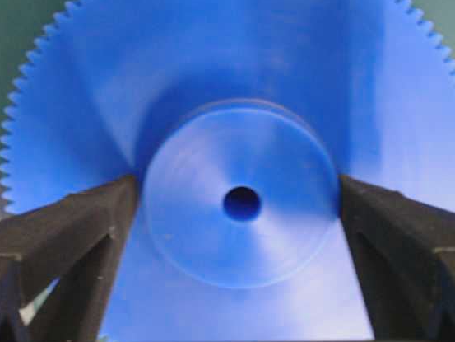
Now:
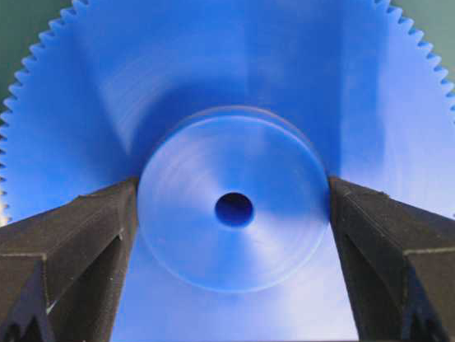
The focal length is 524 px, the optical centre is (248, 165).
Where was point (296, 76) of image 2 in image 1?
[300, 73]
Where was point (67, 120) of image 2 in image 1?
[65, 127]
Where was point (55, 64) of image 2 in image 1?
[50, 70]
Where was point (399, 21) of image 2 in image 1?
[408, 12]
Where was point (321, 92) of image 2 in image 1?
[327, 89]
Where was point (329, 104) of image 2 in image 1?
[336, 101]
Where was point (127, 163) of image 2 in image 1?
[128, 169]
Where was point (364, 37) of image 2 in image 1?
[371, 30]
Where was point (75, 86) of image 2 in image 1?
[71, 92]
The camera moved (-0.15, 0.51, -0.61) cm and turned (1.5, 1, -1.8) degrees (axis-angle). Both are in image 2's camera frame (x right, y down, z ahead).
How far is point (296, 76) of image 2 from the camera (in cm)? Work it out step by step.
Match in image 1: (300, 73)
Lens distortion: small
Without the rotation = (300, 73) rotated by (-1.5, -1, 1.8) degrees = (293, 89)
Shift in y = 89 − 76 = 13 px
Pixels from centre = 89 − 165 = -76 px
Depth = (focal length × move down − pixels from centre × move ahead) / shift = (524 × 0.51 − (-76) × (-0.61)) / 13 = (267.24 − 46.36) / 13 = 220.88 / 13 = 17.0 cm
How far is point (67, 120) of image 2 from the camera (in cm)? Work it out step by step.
Match in image 1: (65, 127)
Lens distortion: small
Without the rotation = (65, 127) rotated by (-1.5, -1, 1.8) degrees = (56, 135)
Shift in y = 135 − 120 = 15 px
Pixels from centre = 135 − 165 = -30 px
Depth = (focal length × move down − pixels from centre × move ahead) / shift = (524 × 0.51 − (-30) × (-0.61)) / 15 = (267.24 − 18.3) / 15 = 248.94 / 15 = 16.6 cm
